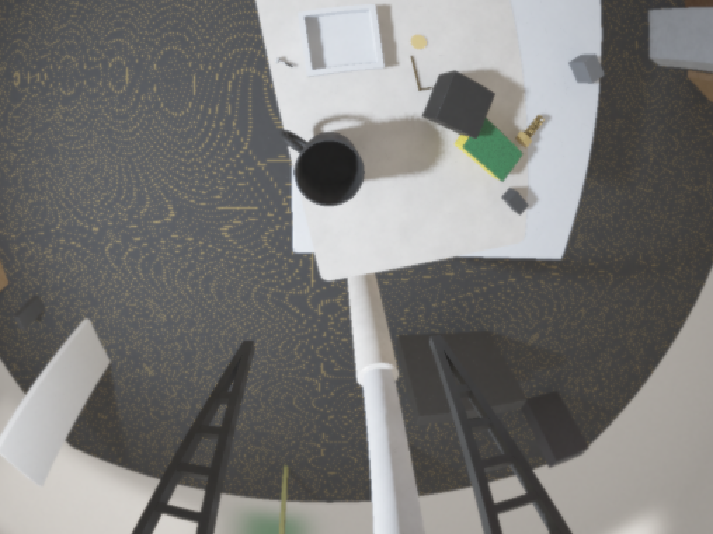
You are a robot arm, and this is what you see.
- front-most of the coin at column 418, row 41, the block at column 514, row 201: coin
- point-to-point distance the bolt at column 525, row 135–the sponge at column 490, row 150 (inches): 3.1
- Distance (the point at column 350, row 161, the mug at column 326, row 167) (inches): 1.4
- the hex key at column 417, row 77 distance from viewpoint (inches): 14.6
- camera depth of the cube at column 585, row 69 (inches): 12.9
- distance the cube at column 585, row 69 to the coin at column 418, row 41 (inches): 11.5
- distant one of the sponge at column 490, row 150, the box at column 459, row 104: sponge
